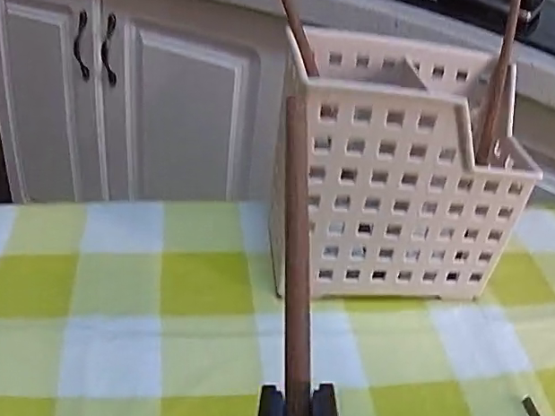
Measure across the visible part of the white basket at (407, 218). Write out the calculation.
Real span ~ 16.1 cm
Edge pixels: (411, 295), (414, 42)
Apparent span = sqrt((414 - 411)**2 + (295 - 42)**2) = 253 px
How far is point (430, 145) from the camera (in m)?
0.28
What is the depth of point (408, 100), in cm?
25.8
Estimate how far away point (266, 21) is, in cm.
67.8
